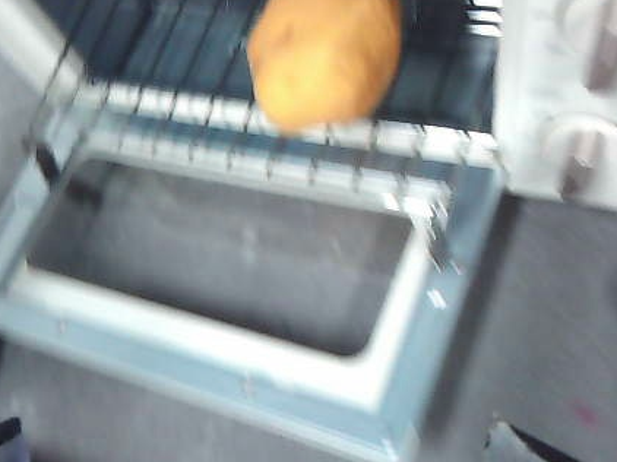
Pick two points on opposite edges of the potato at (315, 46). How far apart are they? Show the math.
Real size ≈ 6.9 cm
Edges: (246, 46), (401, 46)
Size in the image = 401 − 246 = 155 px
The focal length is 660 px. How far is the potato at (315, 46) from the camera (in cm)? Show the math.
Depth = focal length × real size / size in the image = 660 × 6.9 / 155 = 29.4 cm
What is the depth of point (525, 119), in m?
0.288
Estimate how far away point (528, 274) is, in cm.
35.7
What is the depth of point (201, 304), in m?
0.409
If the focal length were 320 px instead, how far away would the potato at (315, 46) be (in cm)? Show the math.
Depth = focal length × real size / size in the image = 320 × 6.9 / 155 = 14.2 cm
